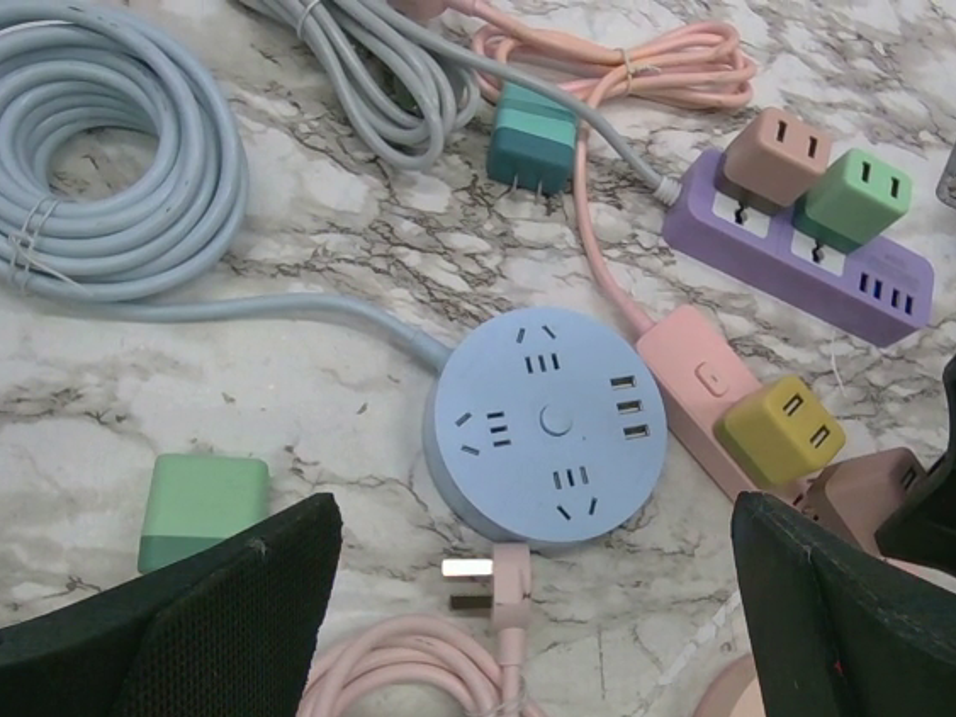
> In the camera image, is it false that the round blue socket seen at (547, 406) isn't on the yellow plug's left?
yes
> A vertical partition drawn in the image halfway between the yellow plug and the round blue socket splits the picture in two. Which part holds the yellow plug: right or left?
right
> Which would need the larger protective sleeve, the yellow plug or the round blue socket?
the round blue socket
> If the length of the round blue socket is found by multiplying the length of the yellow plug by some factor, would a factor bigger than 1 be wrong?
no
